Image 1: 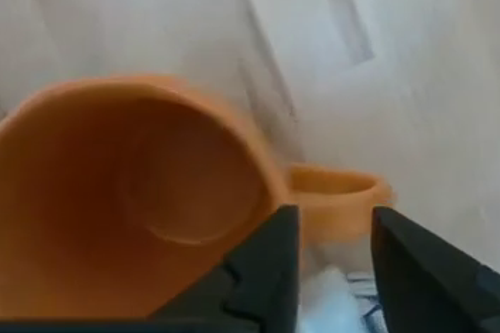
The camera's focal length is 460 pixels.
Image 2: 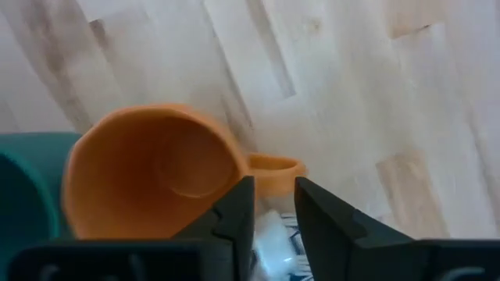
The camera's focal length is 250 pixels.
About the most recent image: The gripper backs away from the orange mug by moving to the right.
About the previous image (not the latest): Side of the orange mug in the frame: left.
